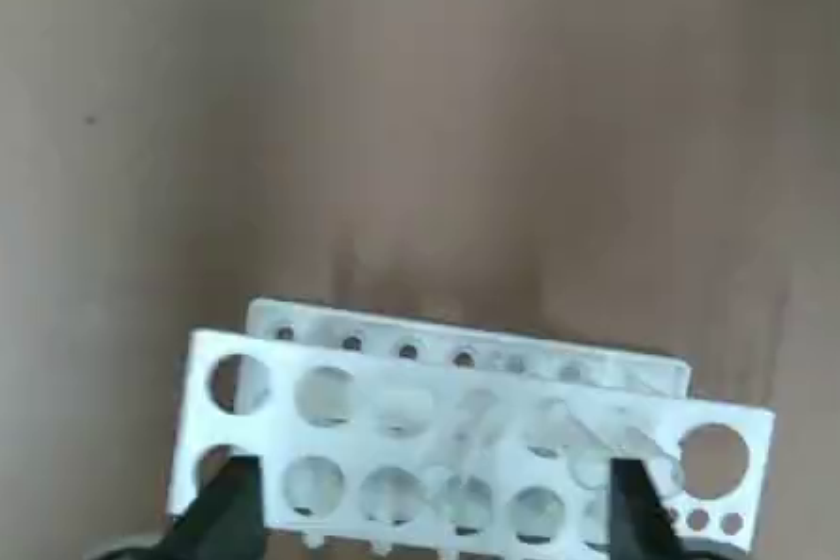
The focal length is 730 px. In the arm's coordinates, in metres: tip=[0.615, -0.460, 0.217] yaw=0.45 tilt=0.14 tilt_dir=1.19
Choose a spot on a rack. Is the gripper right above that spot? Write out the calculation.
Rack: at (279, 383)
Going straight down, the gripper lands at: (429, 371)
Offset right in the picture ≈ -0.055 m
Offset up in the picture ≈ -0.003 m
Picture right, in the arm's axes = (cos(yaw), sin(yaw)) = (cos(0.45), sin(0.45)) = (0.900, 0.435)
Picture up, in the arm's axes = (-sin(yaw), cos(yaw)) = (-0.435, 0.900)
Move = offset right × picture right + offset up × picture up = -0.055 × (0.900, 0.435) + (-0.003) × (-0.435, 0.900) = (-0.048, -0.027) m
Target = tip + move = (0.615, -0.460) + (-0.048, -0.027) = (0.567, -0.487) m
Length of the move = √((-0.048)² + (-0.027)²) = 0.055 m
Lined up (within 0.02 m)? 0.055 ≥ 0.02, so no
